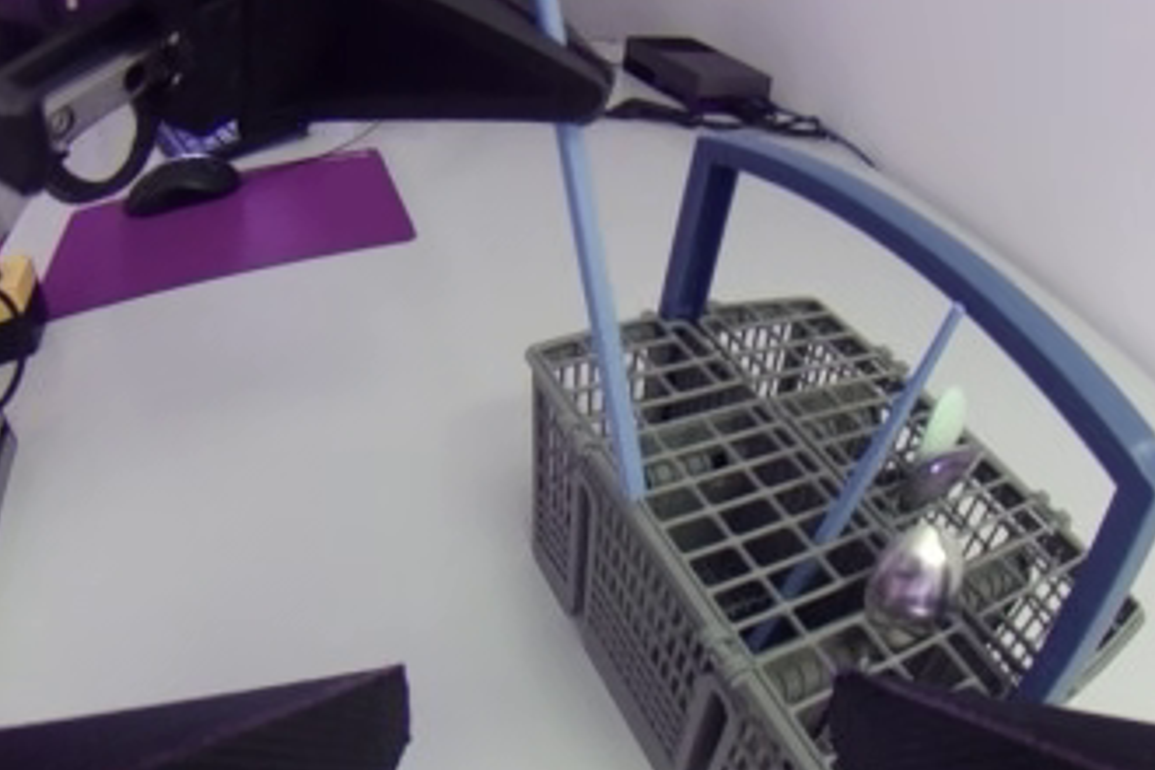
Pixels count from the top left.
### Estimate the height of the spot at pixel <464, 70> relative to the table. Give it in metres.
0.257

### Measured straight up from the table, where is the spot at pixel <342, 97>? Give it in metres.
0.250

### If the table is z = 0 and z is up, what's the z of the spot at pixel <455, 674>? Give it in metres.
0.000

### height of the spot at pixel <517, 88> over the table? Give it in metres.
0.254

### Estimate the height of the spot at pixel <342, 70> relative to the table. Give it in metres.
0.256

